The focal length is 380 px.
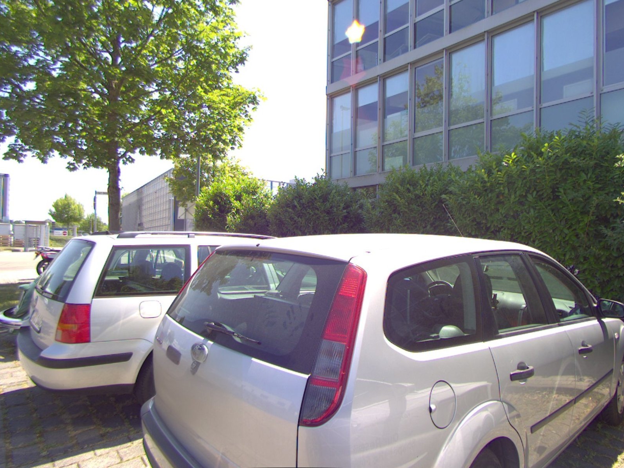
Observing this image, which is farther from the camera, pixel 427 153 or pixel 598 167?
pixel 427 153

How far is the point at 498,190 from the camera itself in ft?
20.7

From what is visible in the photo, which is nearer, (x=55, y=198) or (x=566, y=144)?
(x=566, y=144)

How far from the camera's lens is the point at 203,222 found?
13.4 m

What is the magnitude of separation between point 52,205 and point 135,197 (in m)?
26.5

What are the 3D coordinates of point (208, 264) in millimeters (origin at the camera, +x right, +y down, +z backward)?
(-562, 159, -2049)

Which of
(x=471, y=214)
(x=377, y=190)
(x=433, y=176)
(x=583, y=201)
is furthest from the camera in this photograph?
(x=377, y=190)

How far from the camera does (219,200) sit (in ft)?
42.9

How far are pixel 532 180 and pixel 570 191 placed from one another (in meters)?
0.60

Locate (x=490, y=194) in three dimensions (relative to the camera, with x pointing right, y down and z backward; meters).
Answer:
(2.90, -0.62, -6.37)

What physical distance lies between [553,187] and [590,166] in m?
0.53

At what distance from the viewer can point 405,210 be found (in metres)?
8.30

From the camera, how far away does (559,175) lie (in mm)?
5924

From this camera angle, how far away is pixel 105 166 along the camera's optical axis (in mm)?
8885

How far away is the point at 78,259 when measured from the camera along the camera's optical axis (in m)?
2.85

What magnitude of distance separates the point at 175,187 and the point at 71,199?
69612 mm

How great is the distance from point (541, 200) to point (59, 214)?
8566 centimetres

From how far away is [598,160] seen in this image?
5.65 meters

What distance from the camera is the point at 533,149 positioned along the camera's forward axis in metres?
6.16

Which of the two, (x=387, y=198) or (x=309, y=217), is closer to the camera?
(x=387, y=198)

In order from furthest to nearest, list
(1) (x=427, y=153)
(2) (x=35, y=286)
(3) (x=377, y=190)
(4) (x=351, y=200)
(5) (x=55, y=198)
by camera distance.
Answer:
(5) (x=55, y=198) > (1) (x=427, y=153) > (4) (x=351, y=200) > (3) (x=377, y=190) > (2) (x=35, y=286)

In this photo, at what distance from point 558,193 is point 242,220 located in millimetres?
8395

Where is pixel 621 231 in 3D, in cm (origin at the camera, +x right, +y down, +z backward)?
(384, -3, -492)
